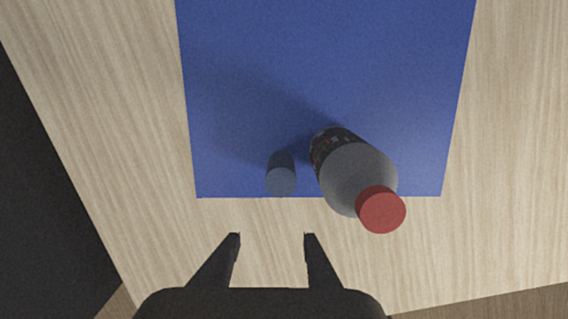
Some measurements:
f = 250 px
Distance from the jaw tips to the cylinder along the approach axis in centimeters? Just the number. 10.0
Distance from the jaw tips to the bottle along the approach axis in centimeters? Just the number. 2.8
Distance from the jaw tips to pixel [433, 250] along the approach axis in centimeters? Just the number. 17.4
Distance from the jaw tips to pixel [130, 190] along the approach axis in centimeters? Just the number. 16.7
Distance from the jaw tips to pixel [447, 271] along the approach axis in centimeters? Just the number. 17.5
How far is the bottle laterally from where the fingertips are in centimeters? right by 6.1
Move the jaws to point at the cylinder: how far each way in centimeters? right by 0.4, up by 0.9
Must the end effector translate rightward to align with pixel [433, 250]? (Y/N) Y
